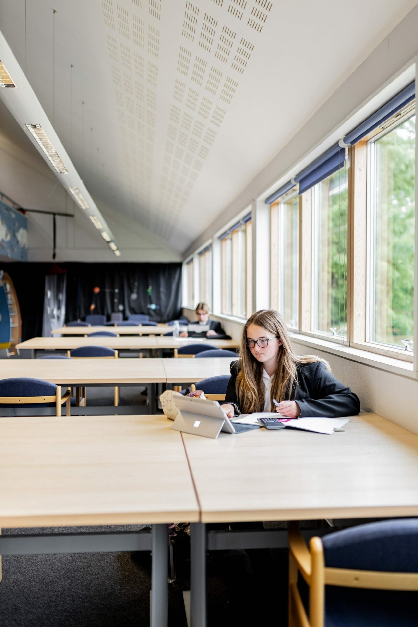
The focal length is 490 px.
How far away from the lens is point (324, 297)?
3.67 meters

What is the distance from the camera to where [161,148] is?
5355 mm

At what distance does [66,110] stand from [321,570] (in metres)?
6.80

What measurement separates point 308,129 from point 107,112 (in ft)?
10.5

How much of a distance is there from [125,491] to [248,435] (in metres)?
0.69

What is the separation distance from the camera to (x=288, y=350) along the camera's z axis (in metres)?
2.23

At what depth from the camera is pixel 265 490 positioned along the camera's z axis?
50.4 inches

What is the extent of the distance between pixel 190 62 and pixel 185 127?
110 cm

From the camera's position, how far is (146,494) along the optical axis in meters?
1.25

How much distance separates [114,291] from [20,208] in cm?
320

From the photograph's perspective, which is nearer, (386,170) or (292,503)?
(292,503)

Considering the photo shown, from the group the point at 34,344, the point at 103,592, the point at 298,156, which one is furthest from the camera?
the point at 34,344

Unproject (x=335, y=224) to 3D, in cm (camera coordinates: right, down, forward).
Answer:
(90, -63, 346)

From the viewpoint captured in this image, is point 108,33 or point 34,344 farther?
point 34,344

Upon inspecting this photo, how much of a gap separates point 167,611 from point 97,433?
69cm

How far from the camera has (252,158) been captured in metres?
4.27

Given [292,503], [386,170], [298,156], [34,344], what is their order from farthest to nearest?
[34,344], [298,156], [386,170], [292,503]

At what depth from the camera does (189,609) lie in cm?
172

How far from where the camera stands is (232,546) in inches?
53.9

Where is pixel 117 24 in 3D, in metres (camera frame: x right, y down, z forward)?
(-0.67, -2.10, 3.53)

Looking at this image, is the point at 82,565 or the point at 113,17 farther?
the point at 113,17

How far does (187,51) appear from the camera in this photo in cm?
321

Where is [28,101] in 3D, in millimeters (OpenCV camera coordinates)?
(-1198, -1406, 3227)
